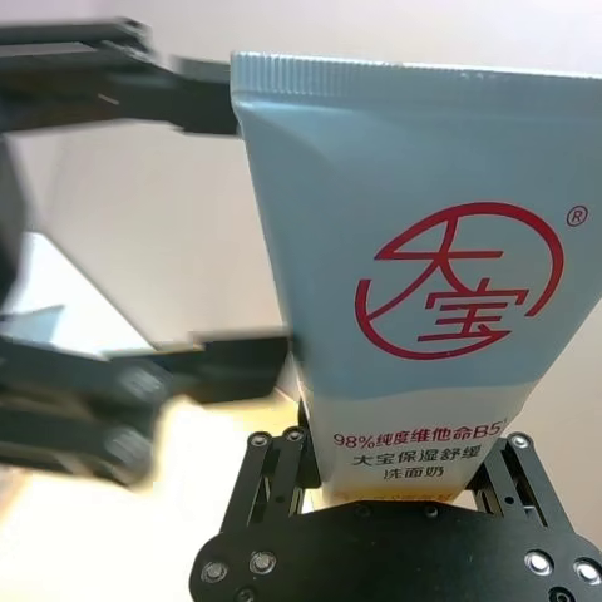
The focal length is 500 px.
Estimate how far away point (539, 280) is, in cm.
9.1
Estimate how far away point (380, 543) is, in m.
0.112
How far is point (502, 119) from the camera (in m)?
0.071
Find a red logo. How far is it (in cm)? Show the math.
Pixel: (472, 310)
Edges: (361, 329), (555, 232)
Apparent size = sqrt((555 - 361)**2 + (329 - 232)**2) = 217 px
True size ~ 3.9 cm
Depth = focal length * true size / apparent size = 500 * 3.9 / 217 = 9.0 cm
